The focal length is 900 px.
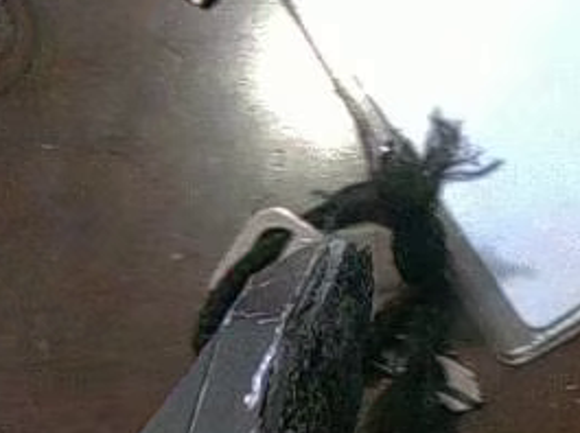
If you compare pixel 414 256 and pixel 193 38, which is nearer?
pixel 414 256

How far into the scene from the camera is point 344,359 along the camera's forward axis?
10.3 centimetres

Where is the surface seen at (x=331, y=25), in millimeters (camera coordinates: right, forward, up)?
(8, 166, 36)

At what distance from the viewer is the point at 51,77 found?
0.175 metres

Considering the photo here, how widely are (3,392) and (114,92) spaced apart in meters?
0.056

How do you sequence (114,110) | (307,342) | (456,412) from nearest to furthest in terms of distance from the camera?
1. (307,342)
2. (456,412)
3. (114,110)

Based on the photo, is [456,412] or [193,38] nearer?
[456,412]

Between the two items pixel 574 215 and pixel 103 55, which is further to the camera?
pixel 103 55

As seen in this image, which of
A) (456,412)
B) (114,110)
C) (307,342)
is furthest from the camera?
(114,110)

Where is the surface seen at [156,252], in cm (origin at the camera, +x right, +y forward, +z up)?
(-2.2, 15.4, -0.6)

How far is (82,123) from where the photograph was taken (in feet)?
0.554

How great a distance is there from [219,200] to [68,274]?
0.028m

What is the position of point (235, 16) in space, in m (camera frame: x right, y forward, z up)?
(-0.010, 0.172, 0.039)

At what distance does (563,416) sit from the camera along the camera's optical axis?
128mm

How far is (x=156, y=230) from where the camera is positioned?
6.14 inches

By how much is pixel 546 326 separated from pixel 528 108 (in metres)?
0.039

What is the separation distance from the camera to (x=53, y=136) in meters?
0.169

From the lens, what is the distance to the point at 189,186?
0.518 ft

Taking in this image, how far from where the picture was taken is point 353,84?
0.159m

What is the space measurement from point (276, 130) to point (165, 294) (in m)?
0.034

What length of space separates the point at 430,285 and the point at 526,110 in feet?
0.116

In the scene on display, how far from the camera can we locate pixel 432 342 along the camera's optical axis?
136mm
